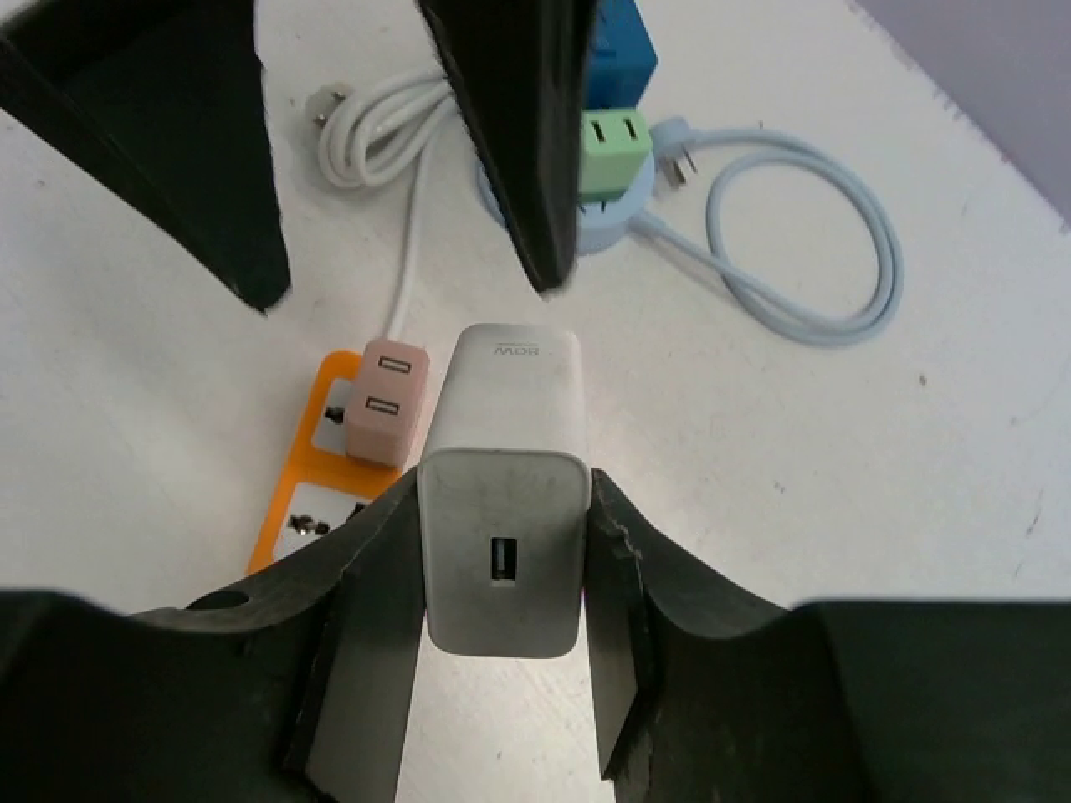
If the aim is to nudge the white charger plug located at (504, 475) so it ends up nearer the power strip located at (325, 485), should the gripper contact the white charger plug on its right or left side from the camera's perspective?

right

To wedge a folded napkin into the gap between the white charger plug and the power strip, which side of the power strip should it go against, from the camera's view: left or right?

right

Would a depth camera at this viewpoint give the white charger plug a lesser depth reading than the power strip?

yes

